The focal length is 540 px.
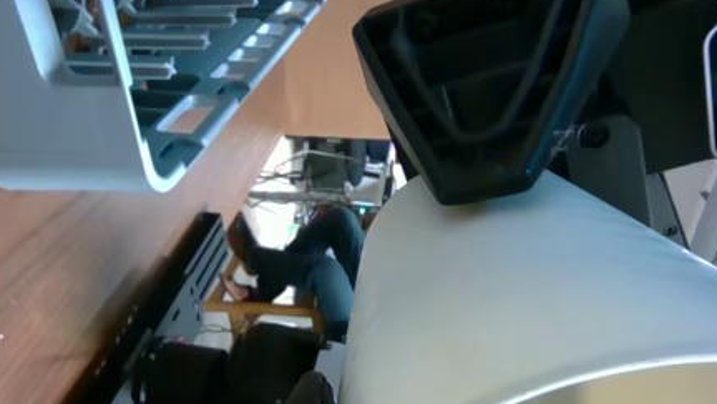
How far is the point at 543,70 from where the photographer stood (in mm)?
110

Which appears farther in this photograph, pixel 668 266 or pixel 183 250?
pixel 183 250

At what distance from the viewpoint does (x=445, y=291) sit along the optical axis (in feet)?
0.27

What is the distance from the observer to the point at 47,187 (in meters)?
0.30

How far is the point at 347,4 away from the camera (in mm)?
791

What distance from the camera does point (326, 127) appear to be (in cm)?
91.0

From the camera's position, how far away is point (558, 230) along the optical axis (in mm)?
88

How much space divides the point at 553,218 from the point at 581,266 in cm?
1.8

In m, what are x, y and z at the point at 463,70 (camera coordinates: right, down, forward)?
(0.026, -0.033, 0.137)

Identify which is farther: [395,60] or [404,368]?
[395,60]

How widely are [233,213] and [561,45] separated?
2.041 feet

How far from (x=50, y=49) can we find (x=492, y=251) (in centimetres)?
25.5

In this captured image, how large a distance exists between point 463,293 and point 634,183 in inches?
4.10

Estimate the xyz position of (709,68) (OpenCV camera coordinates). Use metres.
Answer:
(0.096, -0.036, 0.152)

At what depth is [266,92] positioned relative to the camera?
0.79 meters

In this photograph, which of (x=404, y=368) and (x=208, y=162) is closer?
(x=404, y=368)

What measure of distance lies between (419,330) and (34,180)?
29.6cm

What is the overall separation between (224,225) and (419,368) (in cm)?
60.9

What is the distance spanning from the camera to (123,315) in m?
0.45

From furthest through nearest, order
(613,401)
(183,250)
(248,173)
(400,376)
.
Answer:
(248,173) → (183,250) → (613,401) → (400,376)

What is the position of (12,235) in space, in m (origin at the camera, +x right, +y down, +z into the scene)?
(-0.213, 0.020, 0.319)

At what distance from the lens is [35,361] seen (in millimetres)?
346

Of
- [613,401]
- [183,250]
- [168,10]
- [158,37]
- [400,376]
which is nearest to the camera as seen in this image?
[400,376]
